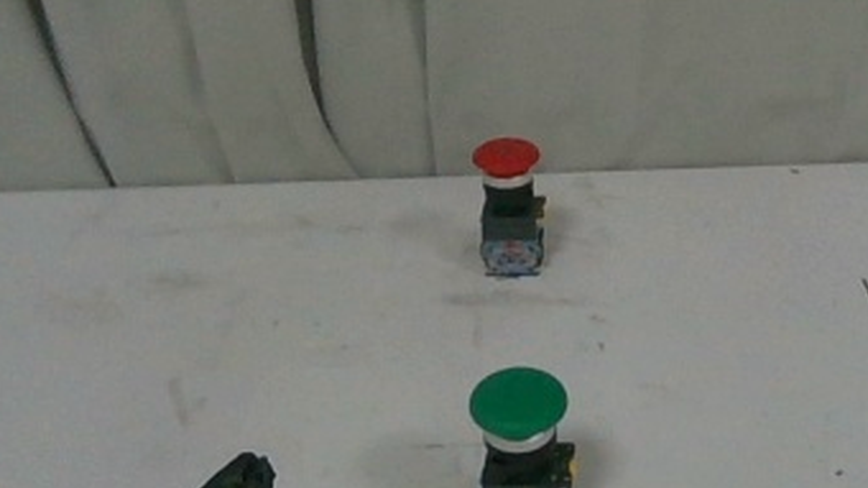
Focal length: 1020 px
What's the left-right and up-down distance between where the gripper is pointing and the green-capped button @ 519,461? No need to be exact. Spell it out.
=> Left: one inch; down: eight inches
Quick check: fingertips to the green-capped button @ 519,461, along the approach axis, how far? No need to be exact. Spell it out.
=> Nine inches
